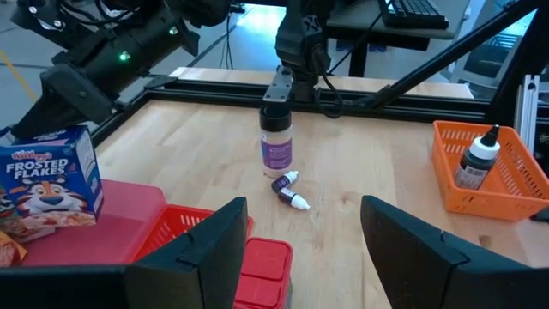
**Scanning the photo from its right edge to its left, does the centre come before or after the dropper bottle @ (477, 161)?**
after

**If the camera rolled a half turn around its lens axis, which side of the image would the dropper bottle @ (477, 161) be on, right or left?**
left

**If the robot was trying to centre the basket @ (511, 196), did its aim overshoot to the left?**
yes

